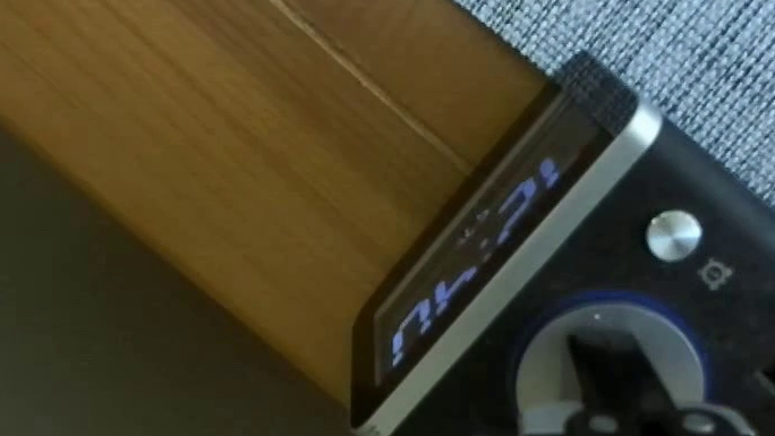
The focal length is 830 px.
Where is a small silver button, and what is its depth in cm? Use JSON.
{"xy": [673, 236], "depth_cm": 16.5}
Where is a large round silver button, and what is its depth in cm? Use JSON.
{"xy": [548, 360], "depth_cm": 17.2}
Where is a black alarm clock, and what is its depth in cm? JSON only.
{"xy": [757, 282], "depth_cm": 16.6}
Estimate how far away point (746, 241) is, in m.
0.165
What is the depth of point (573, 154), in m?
0.175
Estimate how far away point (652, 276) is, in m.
0.167
